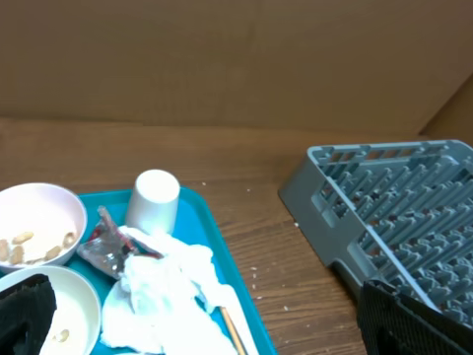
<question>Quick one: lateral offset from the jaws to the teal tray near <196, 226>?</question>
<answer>Left: 0.6 inches.</answer>
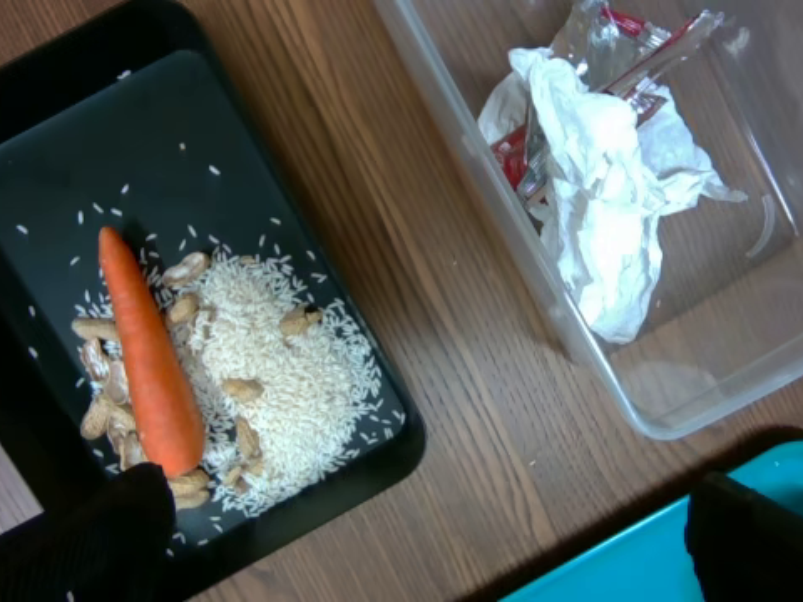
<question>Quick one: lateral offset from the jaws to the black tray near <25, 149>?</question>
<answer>Left: 8.7 inches.</answer>
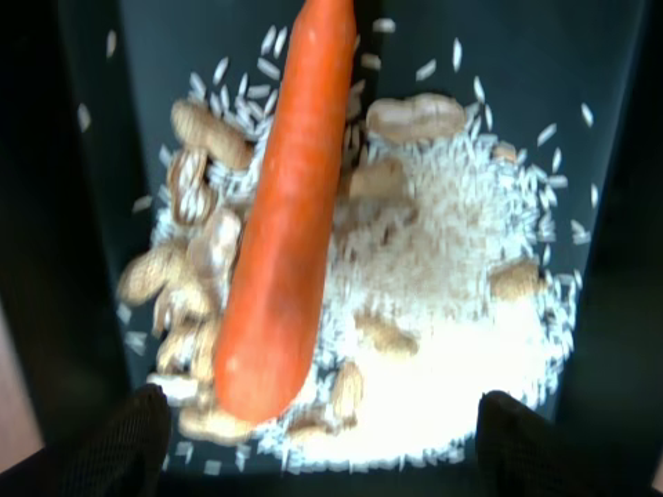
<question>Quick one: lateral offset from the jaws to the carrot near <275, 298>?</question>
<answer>Left: 0.5 inches.</answer>
